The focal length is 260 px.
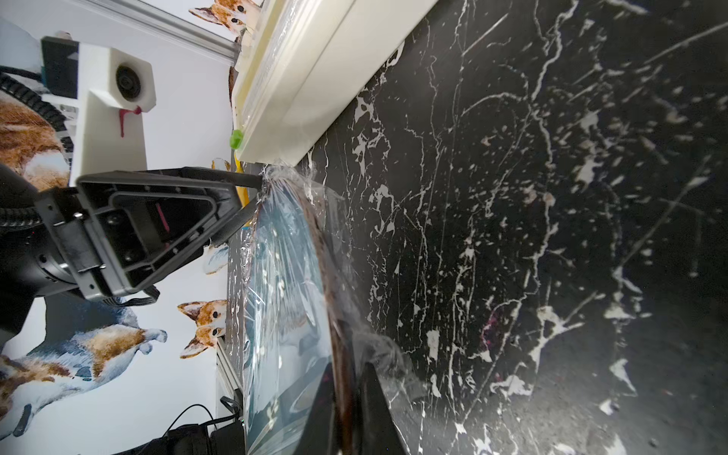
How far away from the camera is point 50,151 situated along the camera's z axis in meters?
0.500

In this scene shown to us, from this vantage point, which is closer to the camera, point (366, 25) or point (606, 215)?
point (606, 215)

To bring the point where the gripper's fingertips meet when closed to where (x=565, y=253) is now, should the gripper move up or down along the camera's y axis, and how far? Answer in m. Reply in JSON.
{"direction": "up", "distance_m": 0.040}

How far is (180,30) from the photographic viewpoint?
1.915 ft

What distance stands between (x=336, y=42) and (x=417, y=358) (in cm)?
22.8

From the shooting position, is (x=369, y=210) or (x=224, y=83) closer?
(x=369, y=210)

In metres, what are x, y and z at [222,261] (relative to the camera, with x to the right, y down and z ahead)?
(-0.363, 0.080, 0.708)

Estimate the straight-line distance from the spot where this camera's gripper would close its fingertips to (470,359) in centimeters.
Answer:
10.2

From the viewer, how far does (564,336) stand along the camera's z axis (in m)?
0.125

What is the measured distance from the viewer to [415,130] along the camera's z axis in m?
0.196

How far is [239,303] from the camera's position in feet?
1.860

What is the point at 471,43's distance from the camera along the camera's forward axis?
6.38 inches

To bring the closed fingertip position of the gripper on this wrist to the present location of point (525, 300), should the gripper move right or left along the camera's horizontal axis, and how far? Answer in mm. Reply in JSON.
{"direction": "right", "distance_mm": 93}

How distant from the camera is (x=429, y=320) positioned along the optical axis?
0.184m

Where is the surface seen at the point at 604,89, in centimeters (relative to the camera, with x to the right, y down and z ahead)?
(11.3, -5.9, 11.5)

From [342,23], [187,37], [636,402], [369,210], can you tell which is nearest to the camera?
[636,402]

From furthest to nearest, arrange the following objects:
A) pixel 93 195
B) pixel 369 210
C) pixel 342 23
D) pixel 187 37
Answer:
pixel 187 37, pixel 369 210, pixel 342 23, pixel 93 195

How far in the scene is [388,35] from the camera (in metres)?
0.193

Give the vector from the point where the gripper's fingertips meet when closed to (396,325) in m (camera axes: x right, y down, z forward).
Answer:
(0.035, 0.021, 0.114)

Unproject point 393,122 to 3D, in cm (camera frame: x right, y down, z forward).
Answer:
(3.4, -8.4, 21.3)

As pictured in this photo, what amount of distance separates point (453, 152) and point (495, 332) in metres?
0.108

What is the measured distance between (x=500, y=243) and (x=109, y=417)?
91.9cm

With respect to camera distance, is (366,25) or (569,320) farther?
(366,25)

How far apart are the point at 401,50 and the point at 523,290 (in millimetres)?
187

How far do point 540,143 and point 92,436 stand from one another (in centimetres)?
98.6

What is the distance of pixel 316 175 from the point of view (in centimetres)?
31.0

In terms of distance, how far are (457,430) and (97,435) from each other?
872mm
